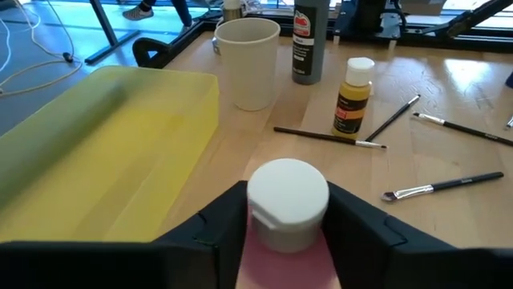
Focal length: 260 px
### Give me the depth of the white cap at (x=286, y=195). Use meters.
0.087 meters.

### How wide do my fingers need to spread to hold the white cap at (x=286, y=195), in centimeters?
2.5 centimeters.

